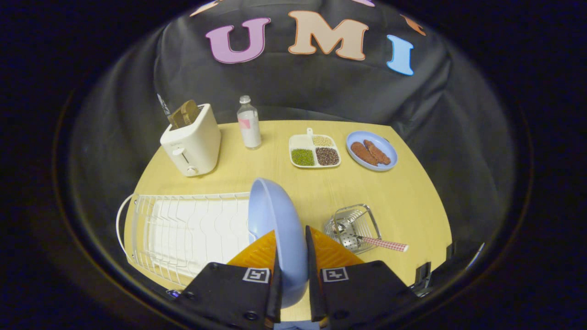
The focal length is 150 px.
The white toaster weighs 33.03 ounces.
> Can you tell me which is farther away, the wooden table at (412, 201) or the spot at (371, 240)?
the wooden table
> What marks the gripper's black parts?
Each black part has a square black-and-white marker on it.
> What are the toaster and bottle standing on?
They are standing on a light yellow, wood-like table.
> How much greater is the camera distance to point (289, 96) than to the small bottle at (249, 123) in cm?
26.5 centimetres
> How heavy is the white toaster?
The white toaster weighs 33.03 ounces.
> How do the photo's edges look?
The edges fade to black around a rounded, fisheye-like view.
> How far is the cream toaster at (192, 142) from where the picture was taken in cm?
30.7 centimetres
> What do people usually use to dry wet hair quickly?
A hair dryer
